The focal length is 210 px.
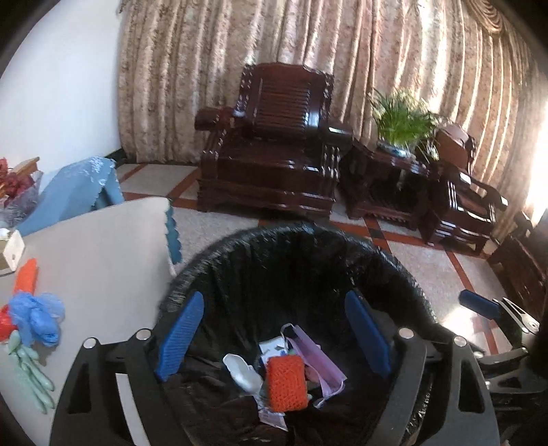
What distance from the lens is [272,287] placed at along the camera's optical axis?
0.34 m

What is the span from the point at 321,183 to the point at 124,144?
221.2 cm

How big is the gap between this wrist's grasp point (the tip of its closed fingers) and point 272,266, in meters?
0.19

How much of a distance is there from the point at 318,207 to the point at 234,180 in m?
0.48

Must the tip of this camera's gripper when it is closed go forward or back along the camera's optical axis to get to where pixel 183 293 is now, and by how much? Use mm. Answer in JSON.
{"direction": "forward", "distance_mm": 76}

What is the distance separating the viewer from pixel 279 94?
1.33 meters

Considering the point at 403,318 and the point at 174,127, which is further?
the point at 174,127

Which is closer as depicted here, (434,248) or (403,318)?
(403,318)

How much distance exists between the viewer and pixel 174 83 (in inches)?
55.41

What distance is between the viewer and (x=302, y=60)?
47.82 inches

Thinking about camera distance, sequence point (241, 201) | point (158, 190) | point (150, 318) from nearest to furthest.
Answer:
point (150, 318)
point (241, 201)
point (158, 190)

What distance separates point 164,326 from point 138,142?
7.779ft

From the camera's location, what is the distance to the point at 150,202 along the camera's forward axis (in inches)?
15.63

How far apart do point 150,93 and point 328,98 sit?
165.0cm

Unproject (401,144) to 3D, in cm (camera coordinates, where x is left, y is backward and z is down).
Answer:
(-84.4, -112.1, -58.7)

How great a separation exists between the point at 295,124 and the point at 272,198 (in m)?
0.69

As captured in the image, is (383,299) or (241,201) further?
(241,201)

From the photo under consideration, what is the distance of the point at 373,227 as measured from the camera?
1.31 m

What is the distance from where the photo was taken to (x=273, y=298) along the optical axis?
0.35 metres

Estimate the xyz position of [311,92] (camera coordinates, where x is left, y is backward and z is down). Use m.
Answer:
(-0.280, -1.295, -1.049)

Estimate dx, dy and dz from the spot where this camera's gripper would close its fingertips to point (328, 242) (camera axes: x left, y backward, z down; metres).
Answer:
(-0.083, -0.182, -0.021)

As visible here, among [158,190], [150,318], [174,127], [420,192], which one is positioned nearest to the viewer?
[150,318]

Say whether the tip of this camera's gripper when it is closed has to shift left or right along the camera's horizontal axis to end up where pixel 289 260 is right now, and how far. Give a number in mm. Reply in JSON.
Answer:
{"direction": "right", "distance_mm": 25}

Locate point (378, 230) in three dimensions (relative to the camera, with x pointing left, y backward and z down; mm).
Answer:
(-705, -1304, -22)

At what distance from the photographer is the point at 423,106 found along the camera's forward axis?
34.94 inches

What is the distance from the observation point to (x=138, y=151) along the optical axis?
1783mm

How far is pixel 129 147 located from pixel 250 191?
1.81 metres
